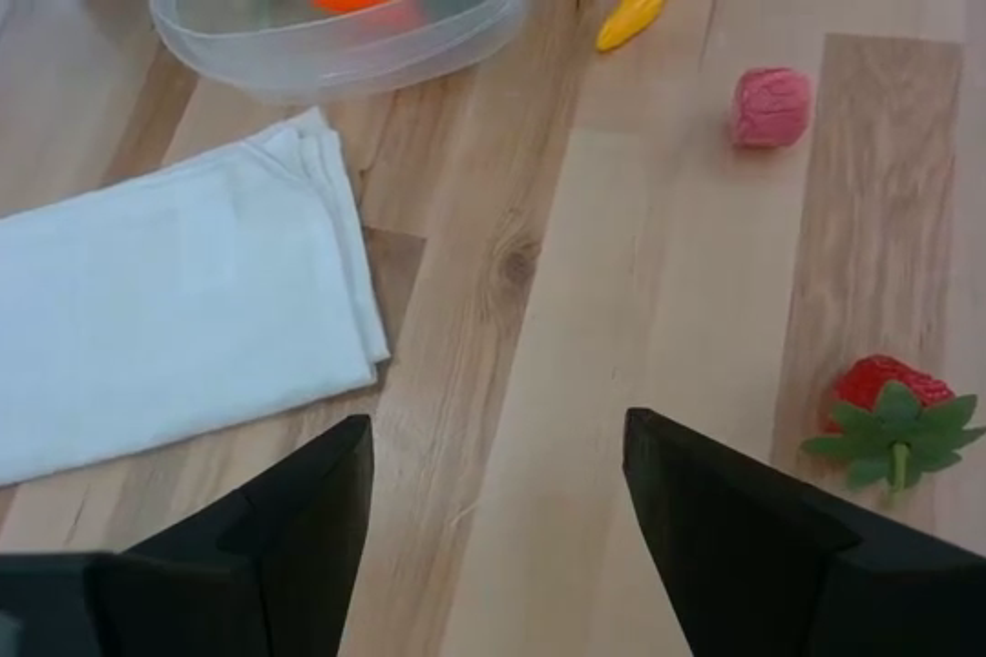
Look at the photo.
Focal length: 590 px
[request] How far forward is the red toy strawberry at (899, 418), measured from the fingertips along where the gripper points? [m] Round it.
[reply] 0.05 metres
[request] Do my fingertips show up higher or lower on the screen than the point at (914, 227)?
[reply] lower
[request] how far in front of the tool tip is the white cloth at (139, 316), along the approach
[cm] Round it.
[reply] 13 centimetres
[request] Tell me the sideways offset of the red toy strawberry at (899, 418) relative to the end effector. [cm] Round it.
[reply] 12 centimetres right
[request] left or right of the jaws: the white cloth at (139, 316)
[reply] left
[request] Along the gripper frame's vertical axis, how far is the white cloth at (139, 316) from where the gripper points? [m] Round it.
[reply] 0.02 metres down
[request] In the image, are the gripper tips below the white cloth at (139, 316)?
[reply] yes
